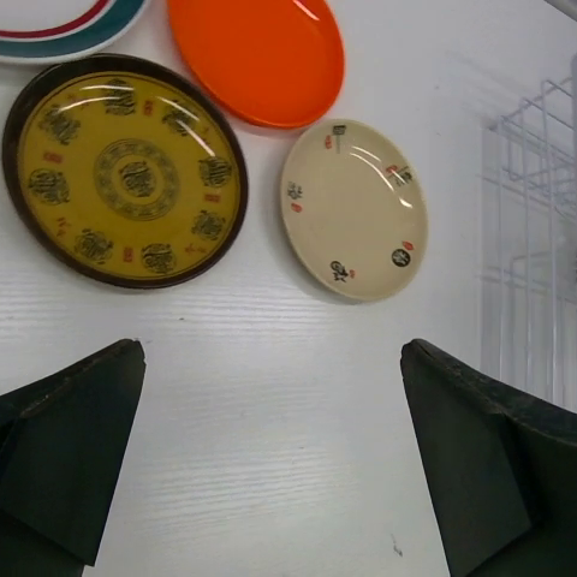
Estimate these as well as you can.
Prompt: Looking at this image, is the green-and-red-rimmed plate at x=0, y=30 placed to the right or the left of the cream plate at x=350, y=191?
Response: left

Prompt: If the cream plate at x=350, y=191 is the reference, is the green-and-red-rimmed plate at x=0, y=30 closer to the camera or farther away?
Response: closer

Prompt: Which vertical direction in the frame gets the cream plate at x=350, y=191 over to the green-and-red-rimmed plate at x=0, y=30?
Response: up

